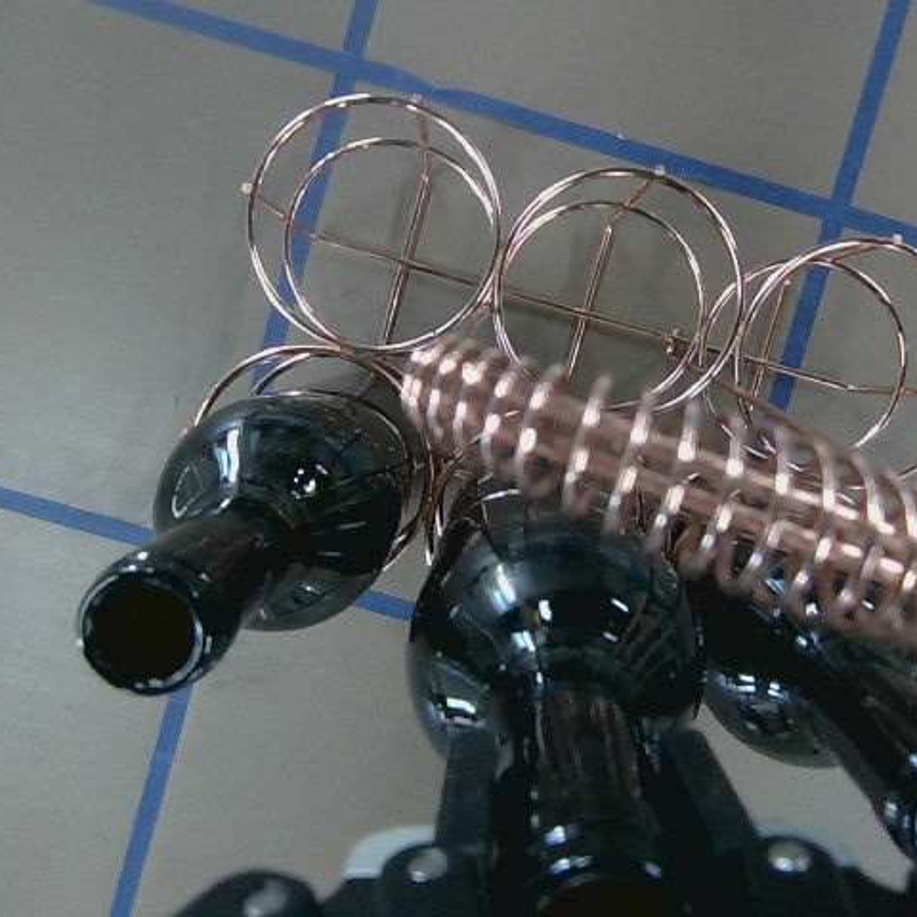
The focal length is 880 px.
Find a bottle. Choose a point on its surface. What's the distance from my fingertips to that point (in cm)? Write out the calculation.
Where the fingertips would meet: pixel (579, 784), depth ≈ 16.0 cm
Bottle: pixel (281, 495), depth ≈ 22.9 cm
Forward = object depth - fingertip depth = 22.9 - 16.0 = 6.9 cm
Right of the fingertips ≈ -7.2 cm
Down from the fingertips ≈ -4.9 cm
Total distance = sqrt(forward^2 + right^2 + down^2) = sqrt(6.9^2 + (-7.2)^2 + (-4.9)^2) = 11.1 cm
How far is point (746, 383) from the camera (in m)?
0.418
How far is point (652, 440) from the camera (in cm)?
9.7
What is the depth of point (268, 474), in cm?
24.0
